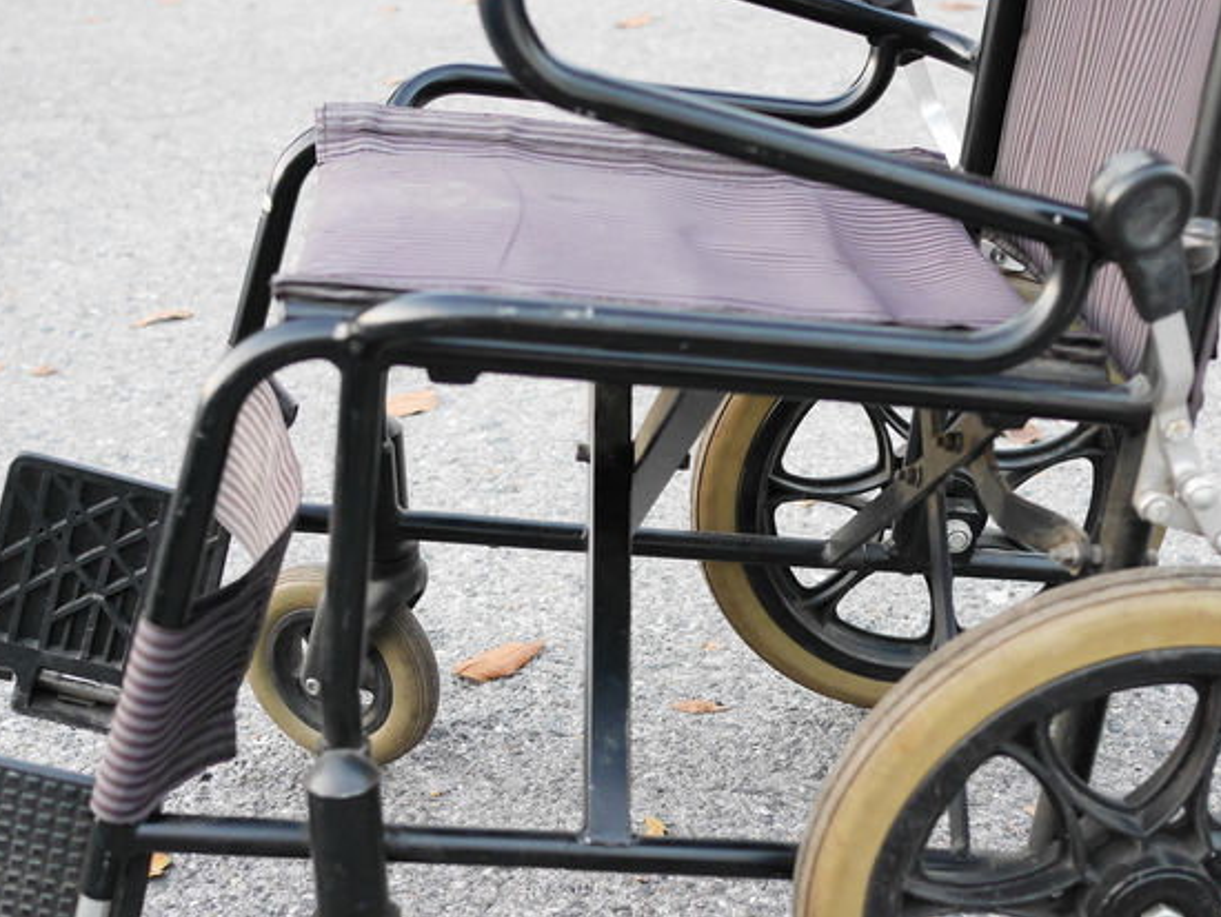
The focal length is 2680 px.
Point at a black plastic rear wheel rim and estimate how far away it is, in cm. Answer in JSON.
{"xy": [1068, 909], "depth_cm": 146.4}
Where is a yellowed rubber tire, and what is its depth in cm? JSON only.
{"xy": [1055, 656], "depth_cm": 135.7}
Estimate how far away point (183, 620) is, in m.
1.369
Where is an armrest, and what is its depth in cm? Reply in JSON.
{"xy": [753, 103], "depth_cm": 169.8}
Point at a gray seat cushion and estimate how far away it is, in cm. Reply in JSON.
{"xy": [622, 225], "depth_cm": 149.1}
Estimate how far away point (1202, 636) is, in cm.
136.0
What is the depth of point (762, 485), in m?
1.879
